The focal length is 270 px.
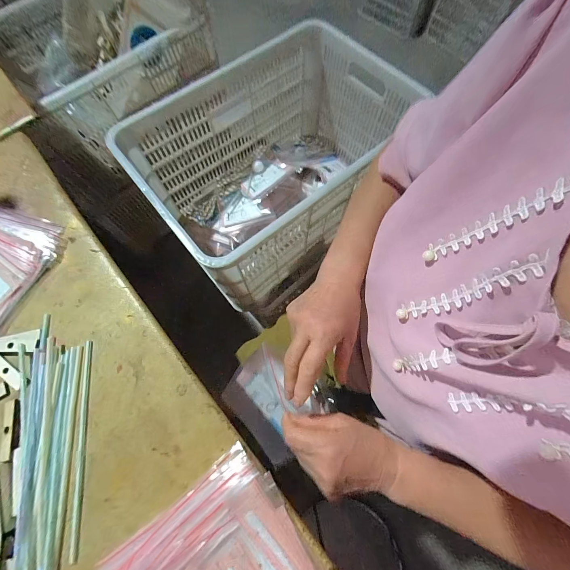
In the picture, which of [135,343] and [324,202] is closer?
[135,343]

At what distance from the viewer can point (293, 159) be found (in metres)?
0.840

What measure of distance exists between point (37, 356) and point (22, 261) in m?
0.129

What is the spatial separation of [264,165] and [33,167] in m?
0.517

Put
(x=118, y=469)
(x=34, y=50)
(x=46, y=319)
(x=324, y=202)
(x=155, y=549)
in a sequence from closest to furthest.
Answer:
(x=155, y=549) < (x=118, y=469) < (x=46, y=319) < (x=324, y=202) < (x=34, y=50)

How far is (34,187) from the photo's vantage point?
400 mm

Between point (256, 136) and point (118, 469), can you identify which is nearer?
point (118, 469)

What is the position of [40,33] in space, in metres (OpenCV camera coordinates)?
(-0.613, -0.631, 0.677)

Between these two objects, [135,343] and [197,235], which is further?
[197,235]

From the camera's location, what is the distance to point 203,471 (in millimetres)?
278

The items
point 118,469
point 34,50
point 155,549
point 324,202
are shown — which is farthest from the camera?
point 34,50

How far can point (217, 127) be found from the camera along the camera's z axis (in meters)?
0.704

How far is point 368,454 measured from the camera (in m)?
0.281

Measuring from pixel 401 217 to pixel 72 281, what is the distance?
0.412 meters

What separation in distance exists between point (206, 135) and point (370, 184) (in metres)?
0.519

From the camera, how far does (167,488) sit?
0.275 m

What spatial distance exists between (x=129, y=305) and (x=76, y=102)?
60.6 centimetres

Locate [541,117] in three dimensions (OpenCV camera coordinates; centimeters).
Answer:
(15.9, -10.4, 16.8)

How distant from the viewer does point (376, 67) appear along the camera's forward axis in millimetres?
608

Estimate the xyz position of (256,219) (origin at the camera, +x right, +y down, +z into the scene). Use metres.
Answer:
(-0.080, -0.182, 0.747)

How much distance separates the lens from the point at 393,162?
345mm

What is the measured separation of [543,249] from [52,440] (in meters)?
0.473

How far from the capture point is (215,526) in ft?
0.829
